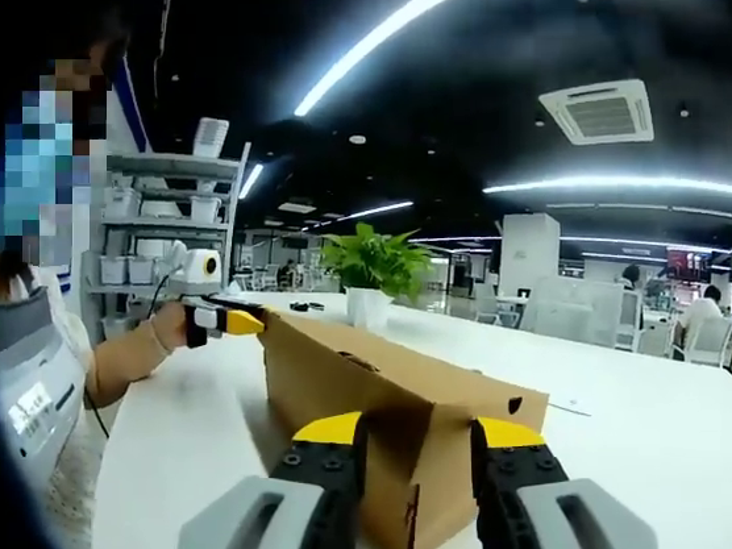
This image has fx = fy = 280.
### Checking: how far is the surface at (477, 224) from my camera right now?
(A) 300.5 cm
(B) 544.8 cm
B

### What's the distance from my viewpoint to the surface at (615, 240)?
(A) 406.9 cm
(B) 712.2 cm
A

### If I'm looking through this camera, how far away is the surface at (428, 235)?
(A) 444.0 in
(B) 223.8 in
B

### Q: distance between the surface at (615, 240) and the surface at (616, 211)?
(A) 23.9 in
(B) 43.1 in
B

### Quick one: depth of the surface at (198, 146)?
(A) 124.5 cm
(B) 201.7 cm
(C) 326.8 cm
B

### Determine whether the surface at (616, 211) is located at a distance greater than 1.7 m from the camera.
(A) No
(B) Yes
B

